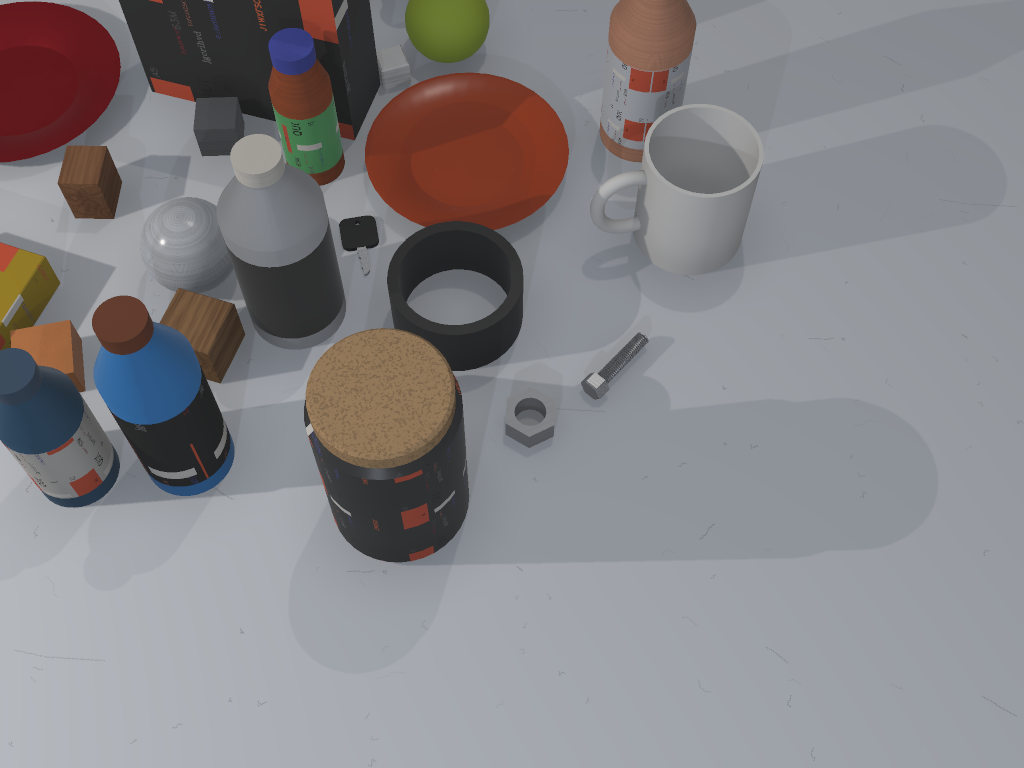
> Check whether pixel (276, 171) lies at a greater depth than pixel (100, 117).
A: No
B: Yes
A
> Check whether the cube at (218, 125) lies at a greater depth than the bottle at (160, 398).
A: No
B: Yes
B
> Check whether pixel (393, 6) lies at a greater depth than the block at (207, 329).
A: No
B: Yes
B
